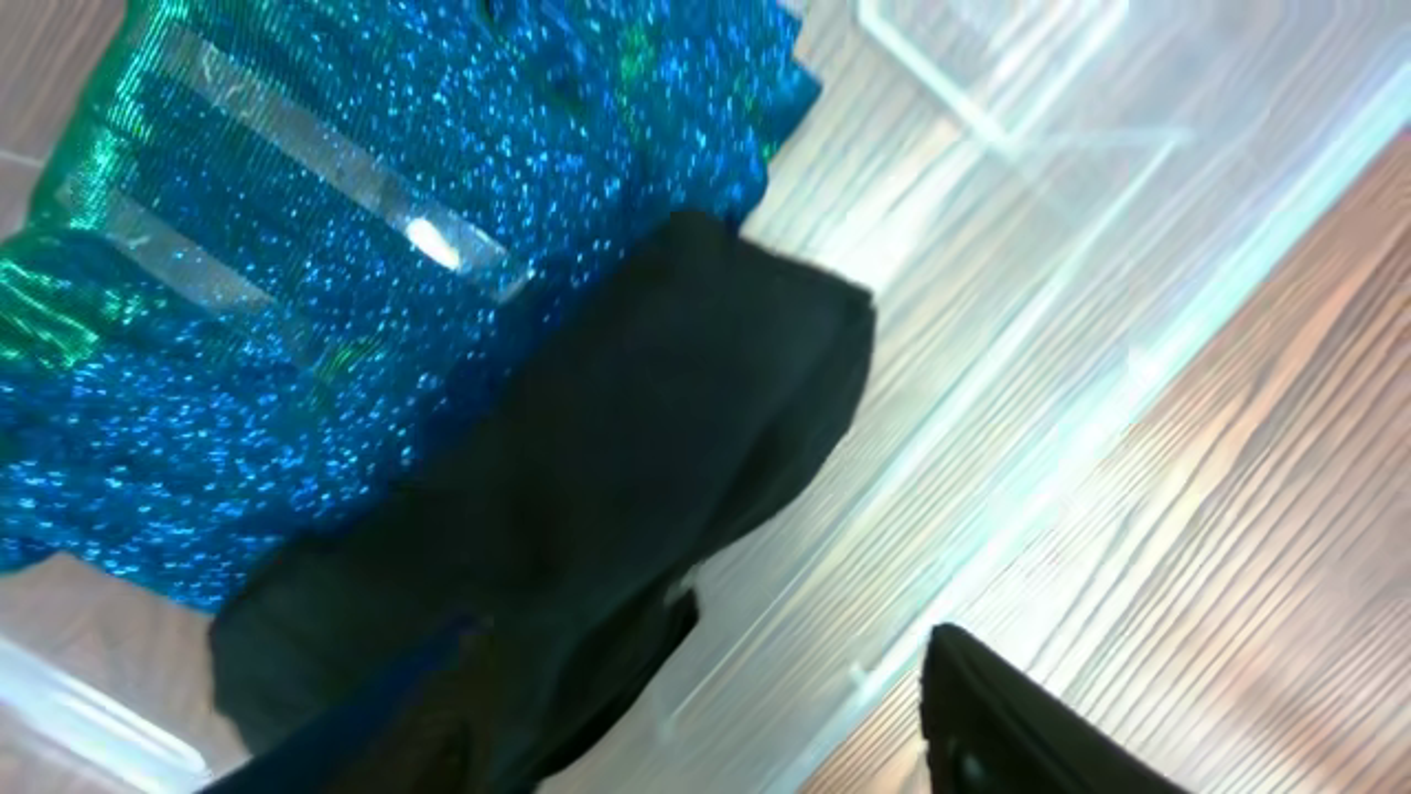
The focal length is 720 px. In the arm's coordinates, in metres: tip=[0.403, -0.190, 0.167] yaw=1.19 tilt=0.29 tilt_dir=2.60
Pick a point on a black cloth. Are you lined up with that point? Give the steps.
Black cloth: at (598, 473)
Spot straight below the gripper: (690, 483)
Offset right in the image ~ -0.022 m
Offset up in the image ~ 0.002 m
Image right, in the arm's axes = (cos(yaw), sin(yaw)) = (cos(1.19), sin(1.19)) = (0.372, 0.928)
Image up, in the arm's axes = (-sin(yaw), cos(yaw)) = (-0.928, 0.372)
Move = offset right * image right + offset up * image up = -0.022 * (0.372, 0.928) + 0.002 * (-0.928, 0.372) = (-0.010, -0.020) m
New position = tip + move = (0.403, -0.190) + (-0.010, -0.020) = (0.393, -0.210) m
Length of the move = sqrt((-0.010)**2 + (-0.020)**2) = 0.022 m
Lined up (within 0.02 m)? 0.022 >= 0.02, so no
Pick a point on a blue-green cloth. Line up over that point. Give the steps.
Blue-green cloth: at (311, 290)
Spot straight below the gripper: (690, 483)
Offset right in the image ~ -0.100 m
Offset up in the image ~ 0.044 m
Image right, in the arm's axes = (cos(yaw), sin(yaw)) = (cos(1.19), sin(1.19)) = (0.372, 0.928)
Image up, in the arm's axes = (-sin(yaw), cos(yaw)) = (-0.928, 0.372)
Move = offset right * image right + offset up * image up = -0.100 * (0.372, 0.928) + 0.044 * (-0.928, 0.372) = (-0.078, -0.076) m
New position = tip + move = (0.403, -0.190) + (-0.078, -0.076) = (0.325, -0.266) m
Length of the move = sqrt((-0.078)**2 + (-0.076)**2) = 0.109 m
Lined up before the move (within 0.02 m)? 0.109 >= 0.02, so no
